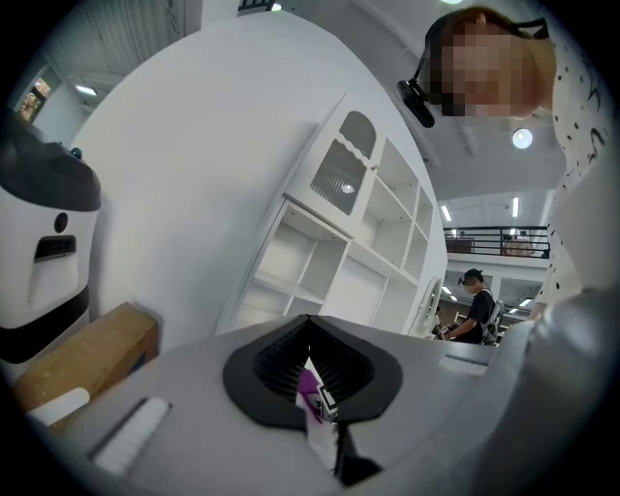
### Identify whichever of pixel (x=404, y=143) and pixel (x=181, y=316) lies farther from the camera.
pixel (x=404, y=143)

### how far away is pixel (x=418, y=144) from pixel (x=181, y=316)
[cm] Digits only.
599.3

### distance camera pixel (x=418, y=144)
[cm] Digits only.
341.8

### Quick one: depth of pixel (x=293, y=313) (cm)? Digits only.
60.8

### From this vantage point, how far off is pixel (x=203, y=295) (cm)? Digits only.
51.4

### I'd like the distance from the camera to pixel (x=326, y=229). [cm] Digits only.
47.8

